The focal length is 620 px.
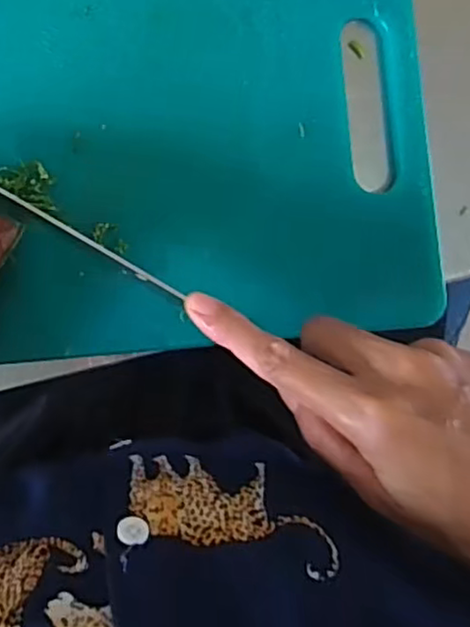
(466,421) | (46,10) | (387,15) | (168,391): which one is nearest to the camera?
(466,421)

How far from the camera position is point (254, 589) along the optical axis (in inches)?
9.38

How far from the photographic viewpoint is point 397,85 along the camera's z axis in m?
0.353

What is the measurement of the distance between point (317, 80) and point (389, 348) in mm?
160

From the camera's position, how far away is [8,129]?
12.38 inches

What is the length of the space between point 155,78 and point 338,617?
25.4 centimetres

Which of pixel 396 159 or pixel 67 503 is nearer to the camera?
pixel 67 503

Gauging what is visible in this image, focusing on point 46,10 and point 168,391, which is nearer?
point 46,10

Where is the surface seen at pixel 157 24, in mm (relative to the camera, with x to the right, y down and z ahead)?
(-43, -162, 321)

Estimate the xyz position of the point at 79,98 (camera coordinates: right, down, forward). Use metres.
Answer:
(-0.086, -0.120, 0.321)

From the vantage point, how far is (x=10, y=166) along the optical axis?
31.7cm

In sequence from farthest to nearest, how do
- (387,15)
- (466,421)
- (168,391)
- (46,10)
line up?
1. (168,391)
2. (387,15)
3. (46,10)
4. (466,421)

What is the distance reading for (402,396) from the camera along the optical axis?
0.849 feet

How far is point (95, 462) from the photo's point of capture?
292mm

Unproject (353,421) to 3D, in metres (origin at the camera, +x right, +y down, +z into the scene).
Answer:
(0.042, 0.037, 0.262)

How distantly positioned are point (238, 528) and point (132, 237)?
0.508 feet

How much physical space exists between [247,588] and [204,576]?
15 millimetres

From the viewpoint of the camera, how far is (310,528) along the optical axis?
264mm

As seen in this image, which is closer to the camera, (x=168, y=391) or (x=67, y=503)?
(x=67, y=503)

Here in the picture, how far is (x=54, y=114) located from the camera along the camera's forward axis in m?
0.319

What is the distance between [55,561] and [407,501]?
131 mm

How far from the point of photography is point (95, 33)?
0.316 metres

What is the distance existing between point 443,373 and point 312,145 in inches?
5.62
